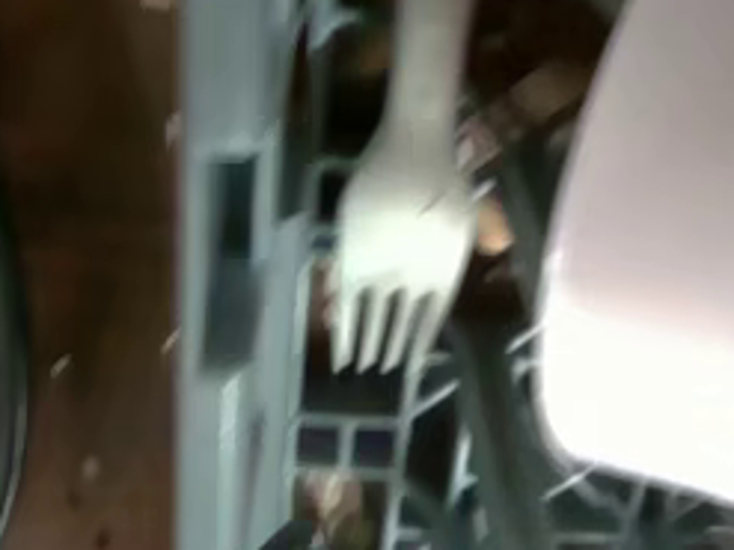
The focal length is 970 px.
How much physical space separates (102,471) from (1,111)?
10.0 centimetres

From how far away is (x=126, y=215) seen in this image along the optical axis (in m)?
0.231

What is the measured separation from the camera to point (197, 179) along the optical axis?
119 millimetres

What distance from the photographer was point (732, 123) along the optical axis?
0.329ft

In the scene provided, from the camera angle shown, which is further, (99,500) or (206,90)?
(99,500)

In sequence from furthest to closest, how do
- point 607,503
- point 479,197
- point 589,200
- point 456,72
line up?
point 607,503, point 479,197, point 456,72, point 589,200

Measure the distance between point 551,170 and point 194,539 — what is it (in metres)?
0.105

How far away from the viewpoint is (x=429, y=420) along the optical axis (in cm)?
24.8

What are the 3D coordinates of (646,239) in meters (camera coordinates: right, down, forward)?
(0.032, -0.004, 0.109)

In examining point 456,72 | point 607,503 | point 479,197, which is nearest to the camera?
point 456,72

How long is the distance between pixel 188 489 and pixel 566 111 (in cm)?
12.1

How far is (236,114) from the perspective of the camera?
11.4cm

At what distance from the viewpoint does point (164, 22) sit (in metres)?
0.208

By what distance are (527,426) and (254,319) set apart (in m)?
0.096

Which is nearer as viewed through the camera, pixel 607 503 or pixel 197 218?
pixel 197 218

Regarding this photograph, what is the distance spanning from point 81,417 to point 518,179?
130 mm

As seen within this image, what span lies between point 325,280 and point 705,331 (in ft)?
0.440

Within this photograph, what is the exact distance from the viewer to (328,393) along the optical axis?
0.797ft

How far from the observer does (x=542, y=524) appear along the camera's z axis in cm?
18.3

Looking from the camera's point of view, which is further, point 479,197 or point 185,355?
point 479,197

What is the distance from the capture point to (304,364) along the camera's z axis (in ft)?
0.799

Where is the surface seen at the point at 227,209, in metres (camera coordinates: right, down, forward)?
(-0.018, -0.009, 0.129)

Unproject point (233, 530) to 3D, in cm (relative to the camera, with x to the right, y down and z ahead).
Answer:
(-1.9, 3.7, 14.6)
